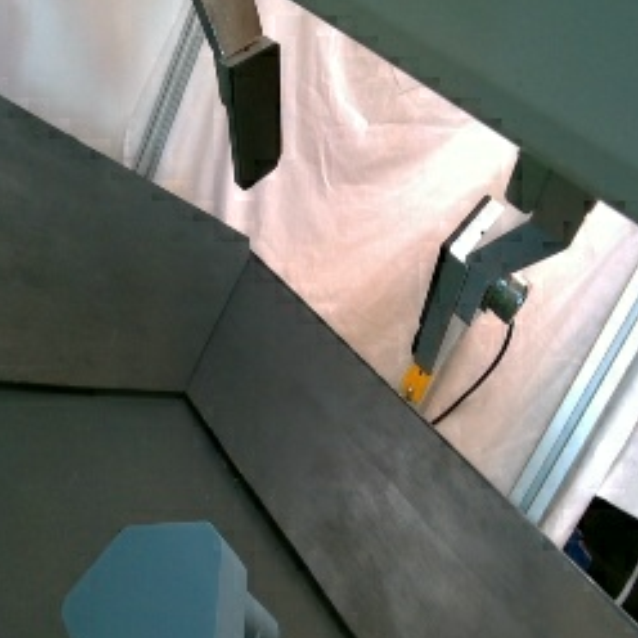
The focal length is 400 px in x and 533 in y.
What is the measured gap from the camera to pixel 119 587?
15.8 cm

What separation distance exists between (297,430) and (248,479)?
7.3cm

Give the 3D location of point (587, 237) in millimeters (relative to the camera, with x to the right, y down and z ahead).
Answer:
(350, -79, 529)

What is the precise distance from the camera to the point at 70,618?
154mm

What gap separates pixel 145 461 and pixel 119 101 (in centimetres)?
80.3

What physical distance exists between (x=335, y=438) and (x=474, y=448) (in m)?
0.208

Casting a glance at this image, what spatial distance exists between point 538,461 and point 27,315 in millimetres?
574

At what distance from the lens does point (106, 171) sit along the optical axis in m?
0.461

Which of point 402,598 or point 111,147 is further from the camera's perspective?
point 111,147

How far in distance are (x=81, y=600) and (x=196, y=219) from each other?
0.464 metres

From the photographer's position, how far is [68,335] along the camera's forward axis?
400 millimetres

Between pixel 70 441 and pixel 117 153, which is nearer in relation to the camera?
pixel 70 441

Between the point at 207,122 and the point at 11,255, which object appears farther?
the point at 207,122

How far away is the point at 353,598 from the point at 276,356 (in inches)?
9.79

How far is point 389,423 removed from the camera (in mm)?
500

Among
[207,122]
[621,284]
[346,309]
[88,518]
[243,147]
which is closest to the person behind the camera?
[243,147]

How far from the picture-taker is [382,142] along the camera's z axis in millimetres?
712

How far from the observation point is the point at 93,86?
89.8 cm

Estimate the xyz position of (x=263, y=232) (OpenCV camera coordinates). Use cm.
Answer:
(-11.1, -12.9, 80.7)

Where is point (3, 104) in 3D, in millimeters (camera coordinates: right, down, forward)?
(-301, -154, 376)

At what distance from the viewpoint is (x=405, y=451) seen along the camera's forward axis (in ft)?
1.572

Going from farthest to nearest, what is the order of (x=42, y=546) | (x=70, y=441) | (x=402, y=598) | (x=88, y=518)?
(x=402, y=598)
(x=70, y=441)
(x=88, y=518)
(x=42, y=546)

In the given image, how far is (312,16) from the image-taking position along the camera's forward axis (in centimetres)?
80.3
